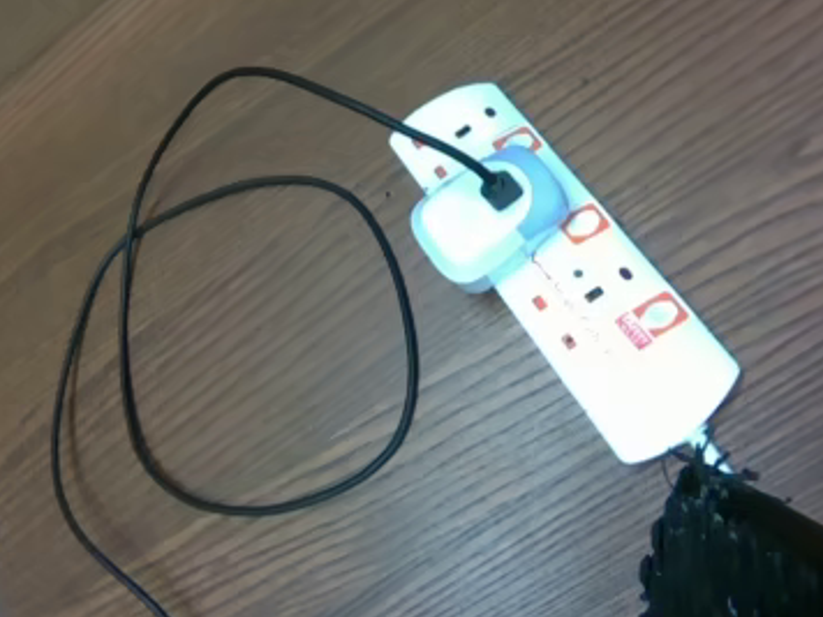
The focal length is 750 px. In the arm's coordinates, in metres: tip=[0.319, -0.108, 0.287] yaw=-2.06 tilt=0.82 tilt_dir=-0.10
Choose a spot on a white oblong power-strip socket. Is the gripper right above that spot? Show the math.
White oblong power-strip socket: at (639, 357)
Where the gripper would land: (544, 482)
Error right in the image ≈ 0.047 m
Error up in the image ≈ 0.054 m
Image right, in the arm's axes = (cos(yaw), sin(yaw)) = (cos(-2.06), sin(-2.06)) = (-0.470, -0.883)
Image up, in the arm's axes = (-sin(yaw), cos(yaw)) = (0.883, -0.470)
Move = error right * image right + error up * image up = 0.047 * (-0.470, -0.883) + 0.054 * (0.883, -0.470) = (0.026, -0.067) m
Target = tip + move = (0.319, -0.108) + (0.026, -0.067) = (0.345, -0.175) m
Distance to move = sqrt(0.026^2 + (-0.067)^2) = 0.072 m
Lined up (within 0.02 m)? 0.072 >= 0.02, so no
